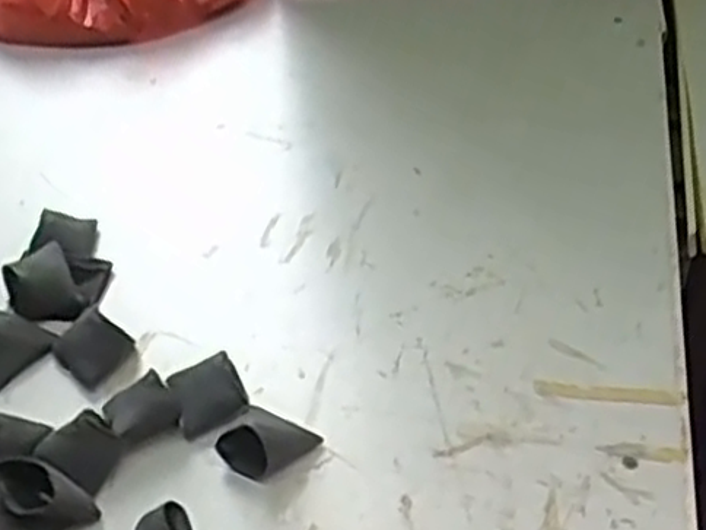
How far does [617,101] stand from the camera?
2.471 ft

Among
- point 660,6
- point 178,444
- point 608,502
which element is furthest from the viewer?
point 660,6

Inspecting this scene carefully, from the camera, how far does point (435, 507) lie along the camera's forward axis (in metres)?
0.470

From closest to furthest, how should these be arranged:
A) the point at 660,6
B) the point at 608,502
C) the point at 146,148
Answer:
the point at 608,502 → the point at 146,148 → the point at 660,6

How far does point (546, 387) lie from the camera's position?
523mm

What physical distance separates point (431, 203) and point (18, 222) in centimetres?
27.2

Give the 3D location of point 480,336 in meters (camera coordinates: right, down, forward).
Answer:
(0.073, 0.041, 0.551)

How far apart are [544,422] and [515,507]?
0.185ft

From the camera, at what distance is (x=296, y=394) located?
53.5 cm

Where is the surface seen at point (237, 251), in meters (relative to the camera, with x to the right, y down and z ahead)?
(-0.072, -0.008, 0.629)

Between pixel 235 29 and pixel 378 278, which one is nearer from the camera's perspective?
pixel 378 278

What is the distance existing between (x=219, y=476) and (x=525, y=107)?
0.398 meters

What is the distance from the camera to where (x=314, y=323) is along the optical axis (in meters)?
0.572

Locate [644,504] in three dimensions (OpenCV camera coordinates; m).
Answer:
(0.142, 0.117, 0.461)

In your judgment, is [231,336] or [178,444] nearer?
[178,444]

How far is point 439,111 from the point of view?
2.364 ft

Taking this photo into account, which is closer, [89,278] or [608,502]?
[608,502]

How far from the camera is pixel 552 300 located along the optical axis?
57.3 cm

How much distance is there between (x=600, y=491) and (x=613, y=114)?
0.368 m

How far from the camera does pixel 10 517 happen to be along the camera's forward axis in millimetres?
458

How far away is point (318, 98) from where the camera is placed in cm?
74.7

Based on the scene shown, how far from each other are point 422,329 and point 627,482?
150 mm

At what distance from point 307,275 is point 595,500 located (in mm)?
233
